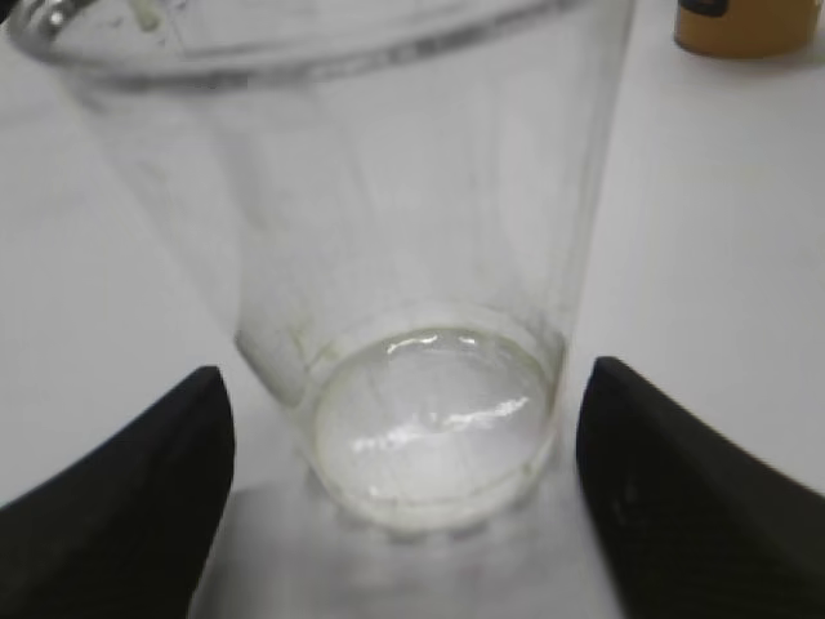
How far left/right must the TCP travel to sit in line with the bottle seen at column 723, row 29? Tell me briefly.
Just about 4.6 inches to the right.

Quick one: in the hand's frame, is the bottle seen at column 723, row 29 up or down from the tool line, and how far? Tell me briefly.
Should be 2.5 inches up.

Quick check: fingertips to the bottle seen at column 723, row 29, along the approach axis, how far? Tell me briefly.
About 5.7 inches, forward only.

